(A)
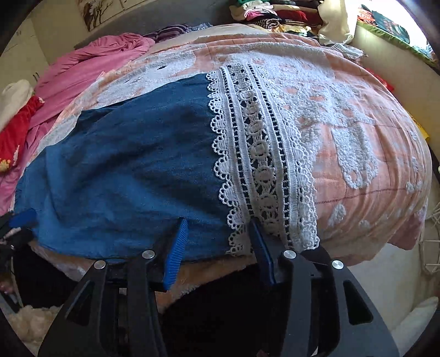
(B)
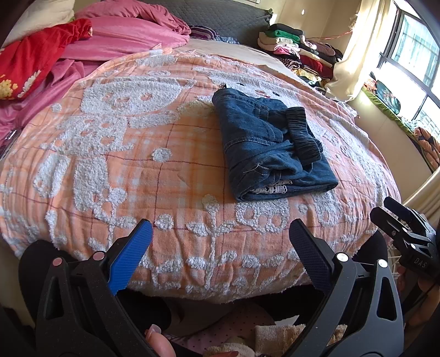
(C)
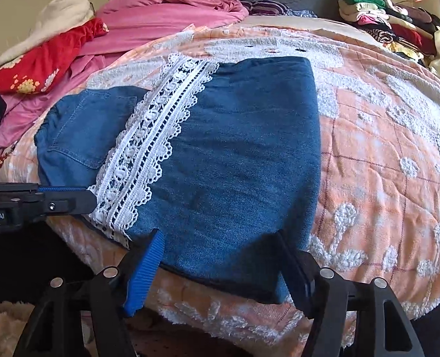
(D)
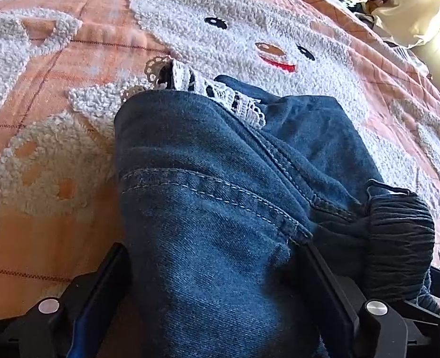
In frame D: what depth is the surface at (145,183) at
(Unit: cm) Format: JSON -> {"answer_cm": 8.5}
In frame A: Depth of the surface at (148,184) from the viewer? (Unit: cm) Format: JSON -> {"answer_cm": 13.2}
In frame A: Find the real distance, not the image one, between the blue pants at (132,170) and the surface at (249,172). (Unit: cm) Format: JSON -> {"answer_cm": 10.3}
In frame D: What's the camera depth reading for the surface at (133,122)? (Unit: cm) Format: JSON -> {"answer_cm": 10.2}
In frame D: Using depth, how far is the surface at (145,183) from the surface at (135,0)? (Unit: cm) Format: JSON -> {"answer_cm": 23.2}
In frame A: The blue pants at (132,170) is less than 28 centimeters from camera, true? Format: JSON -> {"answer": true}
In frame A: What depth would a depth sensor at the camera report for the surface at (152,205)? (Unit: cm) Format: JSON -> {"answer_cm": 12.4}
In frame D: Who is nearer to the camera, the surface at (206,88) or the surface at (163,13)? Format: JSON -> {"answer": "surface at (206,88)"}
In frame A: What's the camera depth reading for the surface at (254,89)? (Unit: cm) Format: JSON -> {"answer_cm": 14.0}
